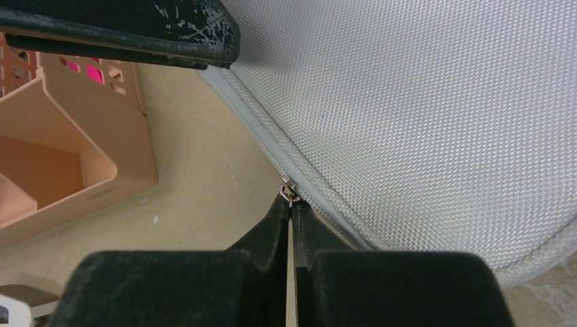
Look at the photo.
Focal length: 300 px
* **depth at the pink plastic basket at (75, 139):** 257 millimeters
